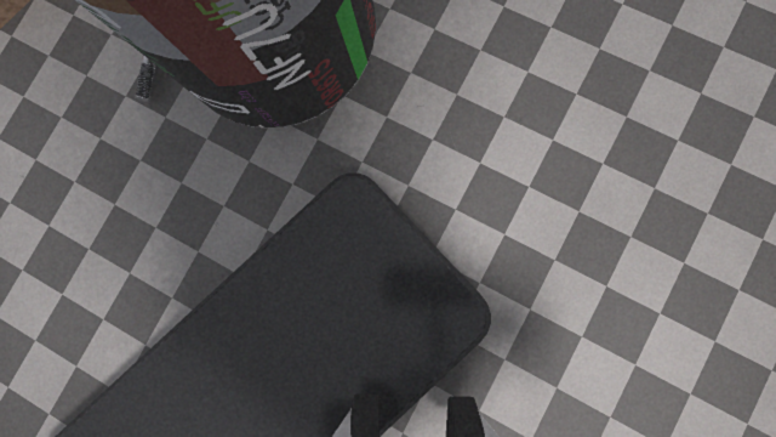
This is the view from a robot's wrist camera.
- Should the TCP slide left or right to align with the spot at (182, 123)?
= left
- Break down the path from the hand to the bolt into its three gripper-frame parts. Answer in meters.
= left 0.096, up 0.101, forward 0.054
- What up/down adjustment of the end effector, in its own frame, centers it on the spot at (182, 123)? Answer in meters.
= up 0.085
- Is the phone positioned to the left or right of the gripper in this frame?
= left
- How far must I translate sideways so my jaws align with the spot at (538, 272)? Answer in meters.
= right 0.043
